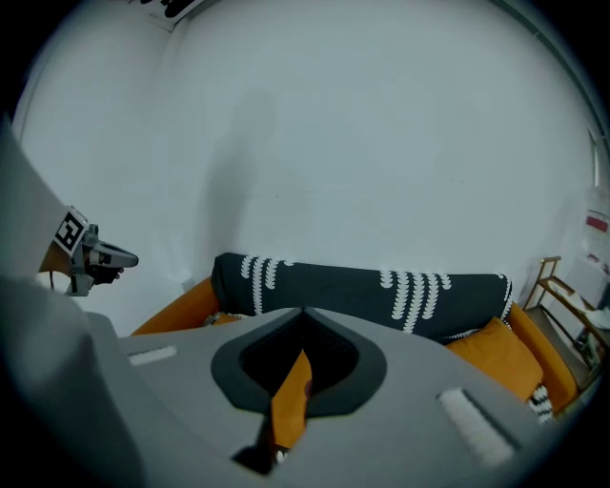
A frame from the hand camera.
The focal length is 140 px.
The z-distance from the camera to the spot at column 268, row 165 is 20.2 inches.
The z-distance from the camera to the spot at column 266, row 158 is 19.9 inches.
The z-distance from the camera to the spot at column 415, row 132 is 13.6 inches.
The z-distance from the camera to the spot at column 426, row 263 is 18.4 inches.
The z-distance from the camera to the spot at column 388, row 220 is 18.3 inches.
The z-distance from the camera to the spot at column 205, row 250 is 29.7 inches.
